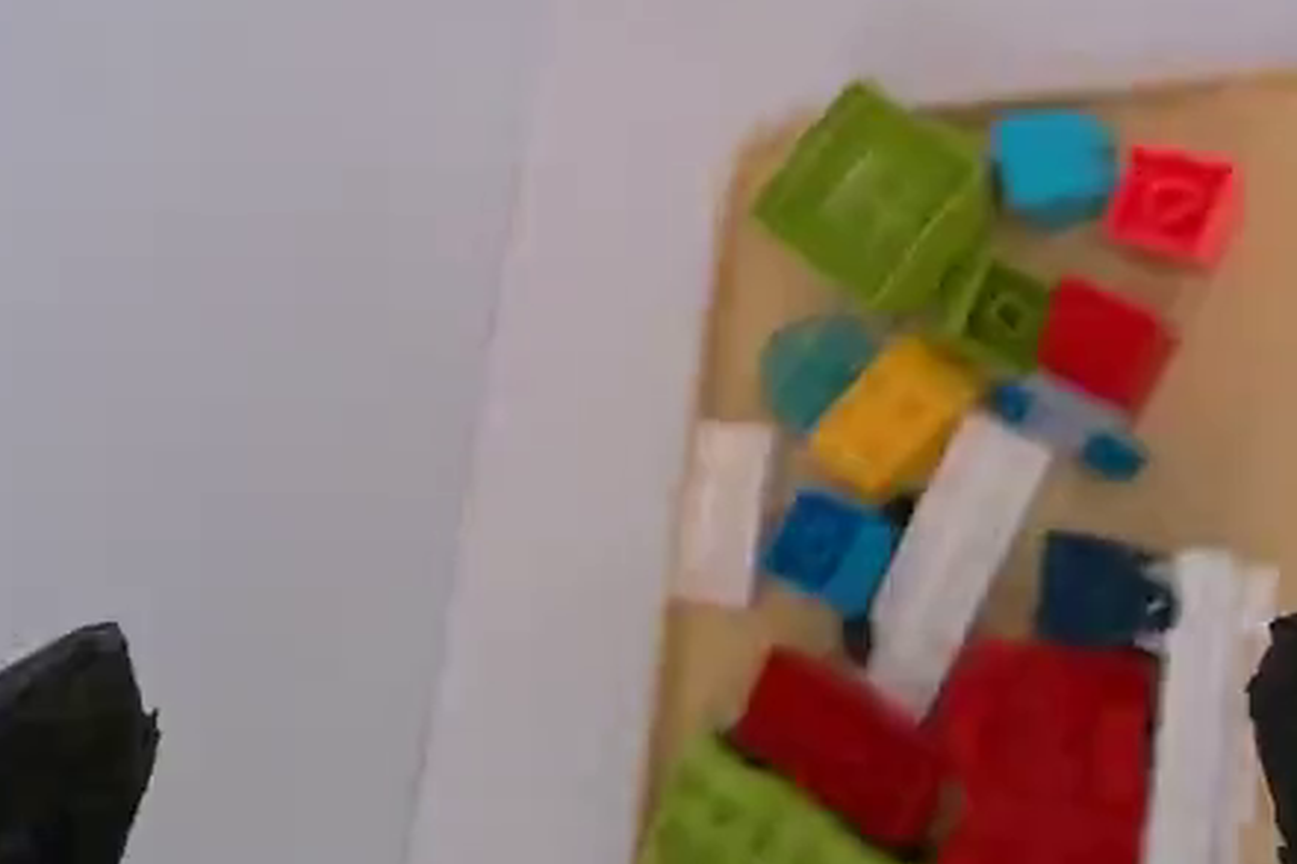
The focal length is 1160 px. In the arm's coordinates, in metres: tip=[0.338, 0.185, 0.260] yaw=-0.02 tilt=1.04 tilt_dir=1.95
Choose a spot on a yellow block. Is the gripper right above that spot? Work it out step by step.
Yellow block: pixel (897, 417)
Where the gripper would land: (1287, 786)
Gap right in the picture ≈ -0.092 m
Gap up in the picture ≈ 0.115 m
Picture right, in the arm's axes = (cos(yaw), sin(yaw)) = (cos(-0.02), sin(-0.02)) = (1.000, -0.020)
Picture up, in the arm's axes = (-sin(yaw), cos(yaw)) = (0.020, 1.000)
Move = gap right × picture right + gap up × picture up = -0.092 × (1.000, -0.020) + 0.115 × (0.020, 1.000) = (-0.090, 0.117) m
New position = tip + move = (0.338, 0.185) + (-0.090, 0.117) = (0.248, 0.302) m
Length of the move = √((-0.090)² + 0.117²) = 0.148 m
Lined up (within 0.02 m)? 0.148 ≥ 0.02, so no
